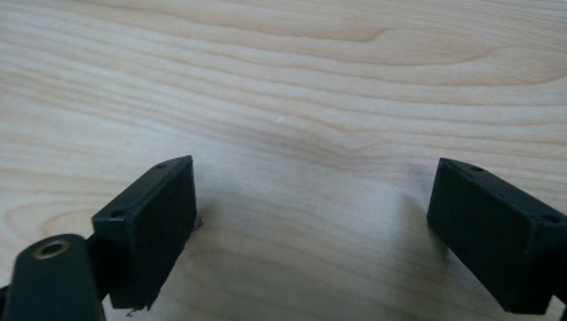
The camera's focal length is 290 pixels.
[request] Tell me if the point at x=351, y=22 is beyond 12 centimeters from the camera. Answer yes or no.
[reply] Yes.
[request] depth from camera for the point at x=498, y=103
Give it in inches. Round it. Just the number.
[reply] 5
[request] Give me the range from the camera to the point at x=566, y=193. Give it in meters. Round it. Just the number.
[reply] 0.11
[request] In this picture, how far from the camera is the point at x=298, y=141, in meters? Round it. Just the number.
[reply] 0.12
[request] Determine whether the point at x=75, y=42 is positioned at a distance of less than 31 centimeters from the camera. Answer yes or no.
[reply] Yes.
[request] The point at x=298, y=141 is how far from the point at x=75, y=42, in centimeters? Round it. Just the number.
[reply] 12
